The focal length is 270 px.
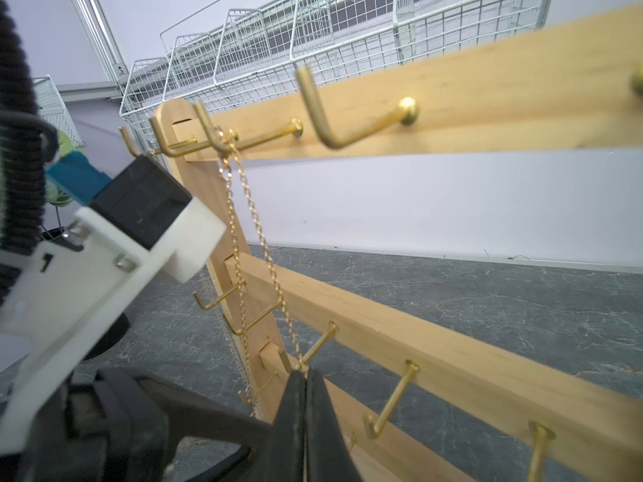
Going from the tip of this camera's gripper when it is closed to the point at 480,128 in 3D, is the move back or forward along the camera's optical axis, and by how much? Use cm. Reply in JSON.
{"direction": "back", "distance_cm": 3.3}

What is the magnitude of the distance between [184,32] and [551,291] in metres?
0.691

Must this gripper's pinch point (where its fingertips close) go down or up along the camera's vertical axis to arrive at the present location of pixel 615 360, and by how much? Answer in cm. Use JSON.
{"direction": "down", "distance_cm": 5.8}

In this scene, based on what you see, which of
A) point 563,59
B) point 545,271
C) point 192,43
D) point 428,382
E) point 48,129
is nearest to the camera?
point 563,59

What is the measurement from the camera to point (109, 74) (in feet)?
1.840

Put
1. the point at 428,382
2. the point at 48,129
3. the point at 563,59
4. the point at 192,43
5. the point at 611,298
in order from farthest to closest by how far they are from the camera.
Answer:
the point at 192,43
the point at 611,298
the point at 428,382
the point at 48,129
the point at 563,59

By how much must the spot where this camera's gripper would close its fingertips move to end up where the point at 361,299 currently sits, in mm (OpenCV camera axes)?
(25, -22, 39)

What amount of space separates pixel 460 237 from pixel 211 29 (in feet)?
1.768

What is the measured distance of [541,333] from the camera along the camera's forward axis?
0.317 meters

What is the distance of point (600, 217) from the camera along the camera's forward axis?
386 millimetres

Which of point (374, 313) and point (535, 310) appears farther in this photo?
point (535, 310)

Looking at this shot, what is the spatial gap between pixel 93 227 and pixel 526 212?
50.3 cm

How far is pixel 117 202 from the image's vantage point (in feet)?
0.293

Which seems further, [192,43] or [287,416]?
[192,43]

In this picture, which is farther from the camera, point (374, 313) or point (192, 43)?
point (192, 43)

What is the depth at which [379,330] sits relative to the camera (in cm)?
11.6

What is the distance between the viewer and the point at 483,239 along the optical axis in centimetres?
45.9

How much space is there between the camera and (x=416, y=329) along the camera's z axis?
114 mm

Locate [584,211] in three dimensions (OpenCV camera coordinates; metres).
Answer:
(0.353, -0.038, 0.390)

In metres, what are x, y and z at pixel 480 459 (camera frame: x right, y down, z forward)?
(0.127, 0.163, 0.231)

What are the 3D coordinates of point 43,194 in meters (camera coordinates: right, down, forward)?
(-0.086, -0.013, 0.077)

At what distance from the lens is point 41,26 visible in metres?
0.464

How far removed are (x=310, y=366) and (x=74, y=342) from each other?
281 millimetres

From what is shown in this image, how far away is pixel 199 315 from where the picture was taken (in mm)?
444

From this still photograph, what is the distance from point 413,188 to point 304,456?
1.472ft

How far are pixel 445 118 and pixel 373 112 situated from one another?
1.8cm

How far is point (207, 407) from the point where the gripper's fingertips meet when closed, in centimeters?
4.4
